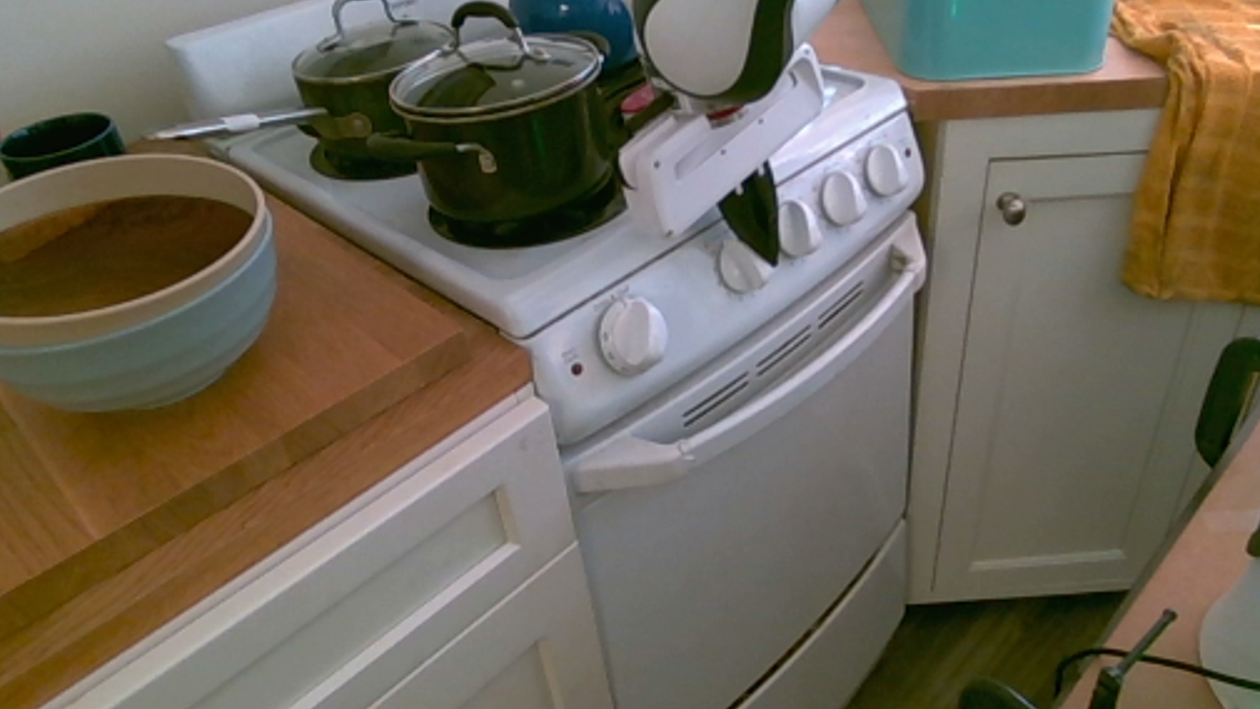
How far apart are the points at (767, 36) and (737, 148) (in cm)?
21.7
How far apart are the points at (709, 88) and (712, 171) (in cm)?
17.7
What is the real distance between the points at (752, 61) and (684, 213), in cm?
20.4
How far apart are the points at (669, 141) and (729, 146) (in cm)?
6.2
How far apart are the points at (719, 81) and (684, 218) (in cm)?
18.9
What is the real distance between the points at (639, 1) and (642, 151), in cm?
15.0
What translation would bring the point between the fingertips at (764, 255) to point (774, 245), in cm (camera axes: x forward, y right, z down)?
-1.3, 0.8, -0.8
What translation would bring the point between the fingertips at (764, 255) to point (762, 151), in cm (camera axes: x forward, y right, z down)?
-6.9, -0.7, -8.1
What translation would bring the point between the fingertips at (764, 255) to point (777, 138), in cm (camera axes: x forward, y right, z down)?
-6.1, 0.6, -9.2
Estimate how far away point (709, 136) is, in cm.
74.2
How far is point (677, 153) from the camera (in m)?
0.721
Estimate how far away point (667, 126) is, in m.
0.720
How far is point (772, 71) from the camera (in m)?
0.567
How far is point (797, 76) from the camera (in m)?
0.787
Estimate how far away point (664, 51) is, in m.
0.571
